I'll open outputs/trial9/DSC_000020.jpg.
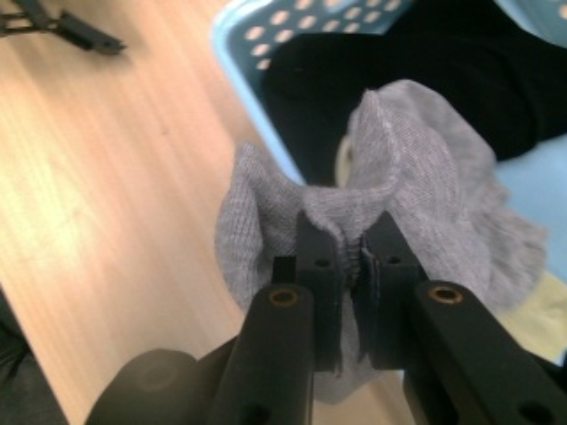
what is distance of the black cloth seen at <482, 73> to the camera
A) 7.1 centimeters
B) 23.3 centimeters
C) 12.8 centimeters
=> B) 23.3 centimeters
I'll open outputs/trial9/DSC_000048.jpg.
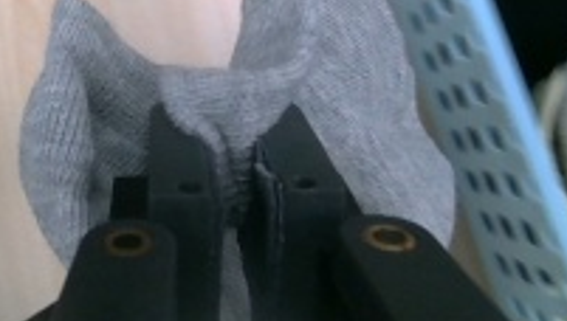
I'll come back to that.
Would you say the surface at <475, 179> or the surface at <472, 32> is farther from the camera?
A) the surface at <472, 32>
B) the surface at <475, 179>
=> B) the surface at <475, 179>
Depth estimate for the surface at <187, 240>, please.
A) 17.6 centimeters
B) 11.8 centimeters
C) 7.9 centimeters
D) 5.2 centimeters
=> C) 7.9 centimeters
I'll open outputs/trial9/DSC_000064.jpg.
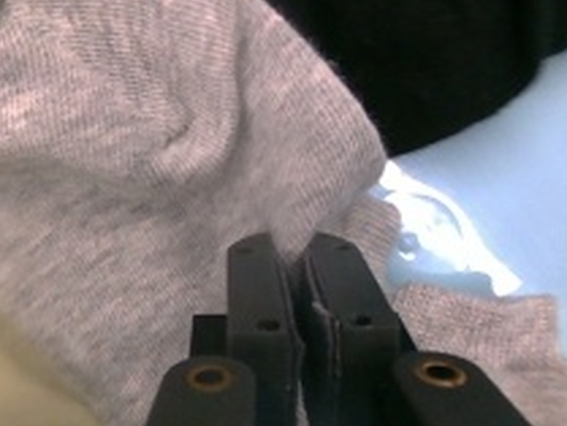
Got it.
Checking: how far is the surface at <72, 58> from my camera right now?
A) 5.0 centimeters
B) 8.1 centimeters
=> B) 8.1 centimeters
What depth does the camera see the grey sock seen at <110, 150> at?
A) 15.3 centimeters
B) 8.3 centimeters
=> B) 8.3 centimeters
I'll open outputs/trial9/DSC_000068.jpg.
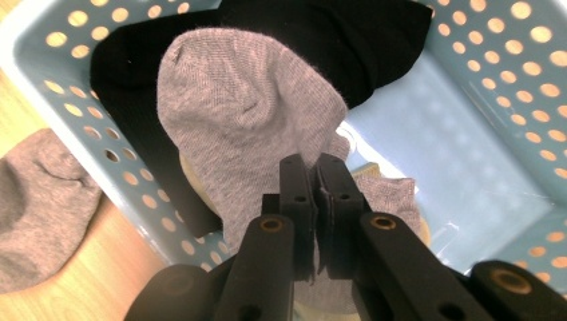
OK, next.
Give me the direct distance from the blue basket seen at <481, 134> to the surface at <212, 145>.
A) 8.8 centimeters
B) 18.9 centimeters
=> B) 18.9 centimeters
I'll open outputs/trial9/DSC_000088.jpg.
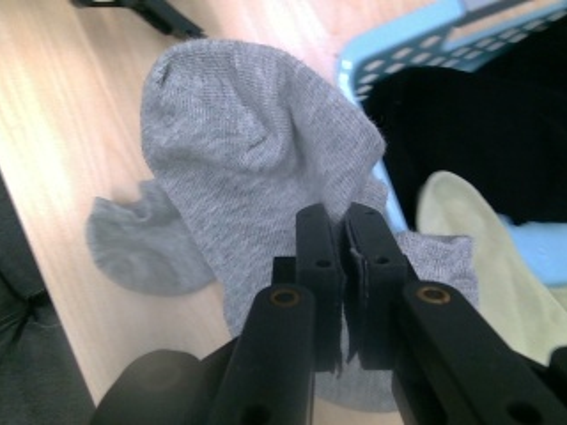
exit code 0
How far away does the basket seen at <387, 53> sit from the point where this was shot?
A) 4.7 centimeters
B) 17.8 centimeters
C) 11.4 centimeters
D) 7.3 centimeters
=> B) 17.8 centimeters
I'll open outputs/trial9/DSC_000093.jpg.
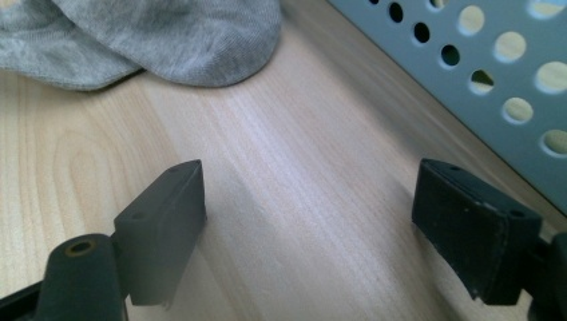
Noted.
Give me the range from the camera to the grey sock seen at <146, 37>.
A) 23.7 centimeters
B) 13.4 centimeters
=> B) 13.4 centimeters
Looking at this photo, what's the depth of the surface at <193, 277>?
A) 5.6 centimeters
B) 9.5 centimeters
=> B) 9.5 centimeters
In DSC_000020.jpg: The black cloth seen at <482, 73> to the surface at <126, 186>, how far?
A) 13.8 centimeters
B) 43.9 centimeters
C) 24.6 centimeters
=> C) 24.6 centimeters
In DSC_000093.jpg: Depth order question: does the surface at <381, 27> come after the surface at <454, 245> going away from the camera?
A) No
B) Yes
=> B) Yes
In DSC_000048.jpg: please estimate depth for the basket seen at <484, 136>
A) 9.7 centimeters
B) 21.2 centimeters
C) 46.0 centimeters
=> B) 21.2 centimeters
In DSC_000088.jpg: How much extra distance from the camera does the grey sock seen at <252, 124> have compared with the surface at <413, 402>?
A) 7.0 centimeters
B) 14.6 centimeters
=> A) 7.0 centimeters
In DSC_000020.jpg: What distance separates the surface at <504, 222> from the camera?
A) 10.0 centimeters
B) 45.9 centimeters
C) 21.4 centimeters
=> C) 21.4 centimeters
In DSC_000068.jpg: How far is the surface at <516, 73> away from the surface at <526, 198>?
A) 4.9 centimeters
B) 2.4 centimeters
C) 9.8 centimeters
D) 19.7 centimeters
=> C) 9.8 centimeters
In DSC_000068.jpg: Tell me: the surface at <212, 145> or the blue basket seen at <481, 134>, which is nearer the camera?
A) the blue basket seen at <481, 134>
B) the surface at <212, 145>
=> B) the surface at <212, 145>
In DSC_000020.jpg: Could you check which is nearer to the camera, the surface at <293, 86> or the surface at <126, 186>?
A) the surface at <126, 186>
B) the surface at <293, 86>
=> B) the surface at <293, 86>
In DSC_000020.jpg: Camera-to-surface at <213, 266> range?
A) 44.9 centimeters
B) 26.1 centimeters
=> B) 26.1 centimeters
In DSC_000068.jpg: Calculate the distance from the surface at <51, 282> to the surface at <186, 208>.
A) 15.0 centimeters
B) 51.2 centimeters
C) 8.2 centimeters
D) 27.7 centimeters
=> A) 15.0 centimeters
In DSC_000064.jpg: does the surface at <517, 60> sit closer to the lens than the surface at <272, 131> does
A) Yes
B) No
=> B) No
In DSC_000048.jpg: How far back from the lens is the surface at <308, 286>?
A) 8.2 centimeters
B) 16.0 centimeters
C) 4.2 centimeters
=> A) 8.2 centimeters
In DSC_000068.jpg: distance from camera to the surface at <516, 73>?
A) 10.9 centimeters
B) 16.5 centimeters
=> B) 16.5 centimeters
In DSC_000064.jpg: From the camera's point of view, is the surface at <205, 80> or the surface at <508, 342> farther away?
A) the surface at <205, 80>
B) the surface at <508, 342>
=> B) the surface at <508, 342>
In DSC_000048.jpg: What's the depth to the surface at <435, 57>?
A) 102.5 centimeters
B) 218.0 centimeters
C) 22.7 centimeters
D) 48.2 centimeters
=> C) 22.7 centimeters
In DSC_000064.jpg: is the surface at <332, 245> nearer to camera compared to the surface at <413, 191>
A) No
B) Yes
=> B) Yes
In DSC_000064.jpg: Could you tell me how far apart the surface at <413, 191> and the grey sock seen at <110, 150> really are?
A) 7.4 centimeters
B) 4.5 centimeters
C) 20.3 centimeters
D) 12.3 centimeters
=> A) 7.4 centimeters
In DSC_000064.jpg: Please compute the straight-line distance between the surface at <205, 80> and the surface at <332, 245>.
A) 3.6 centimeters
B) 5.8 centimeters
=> A) 3.6 centimeters
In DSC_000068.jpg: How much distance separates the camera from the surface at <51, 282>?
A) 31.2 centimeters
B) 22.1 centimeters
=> B) 22.1 centimeters
